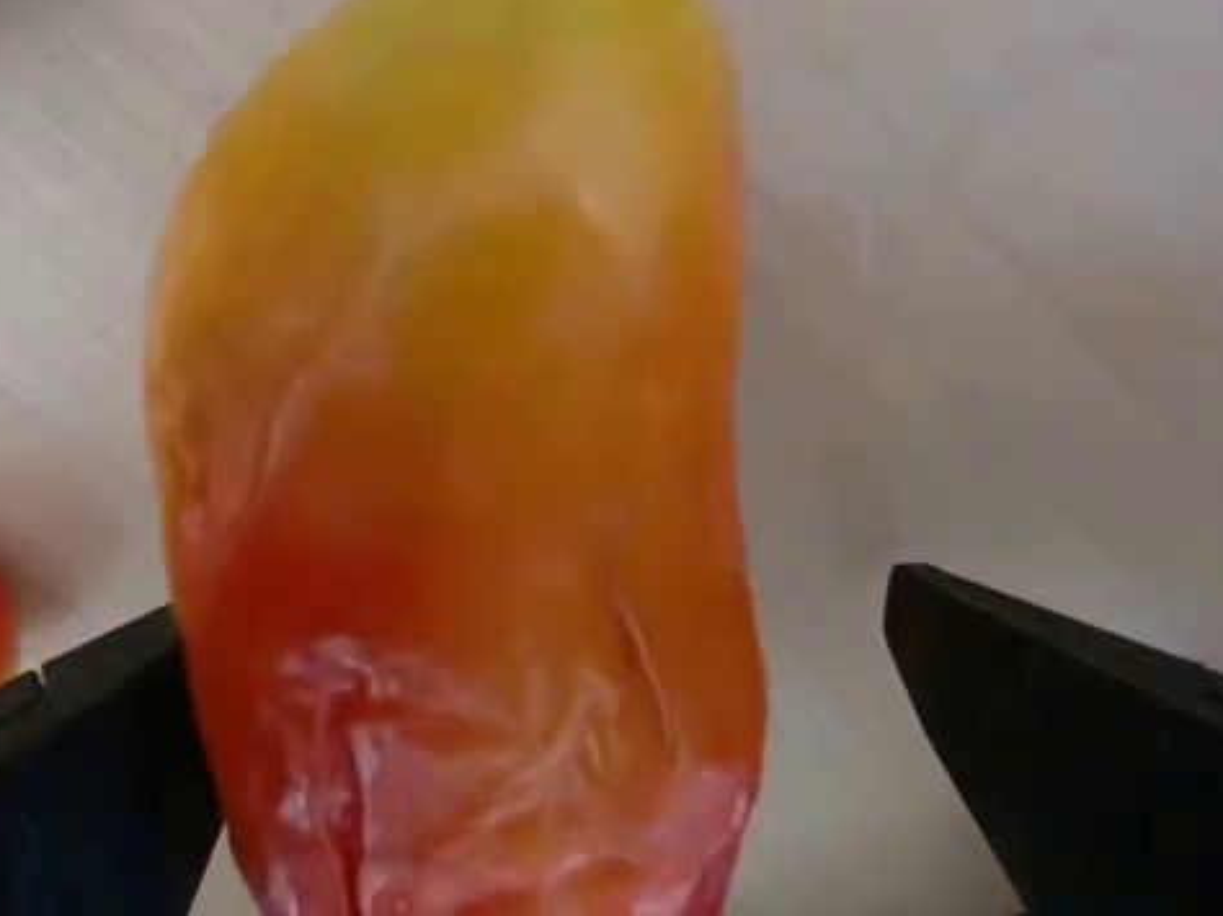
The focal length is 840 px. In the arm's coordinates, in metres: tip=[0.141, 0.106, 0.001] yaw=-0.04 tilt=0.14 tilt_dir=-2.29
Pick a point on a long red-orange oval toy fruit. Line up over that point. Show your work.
Long red-orange oval toy fruit: pixel (439, 359)
Going straight down, the gripper lands at: (579, 597)
Offset right in the picture ≈ -0.013 m
Offset up in the picture ≈ 0.043 m
Picture right, in the arm's axes = (cos(yaw), sin(yaw)) = (cos(-0.04), sin(-0.04)) = (0.999, -0.040)
Picture up, in the arm's axes = (-sin(yaw), cos(yaw)) = (0.040, 0.999)
Move = offset right × picture right + offset up × picture up = -0.013 × (0.999, -0.040) + 0.043 × (0.040, 0.999) = (-0.011, 0.043) m
Target = tip + move = (0.141, 0.106) + (-0.011, 0.043) = (0.130, 0.149) m
Length of the move = √((-0.011)² + 0.043²) = 0.044 m
Lined up to begin with (within 0.02 m)? 0.044 ≥ 0.02, so no
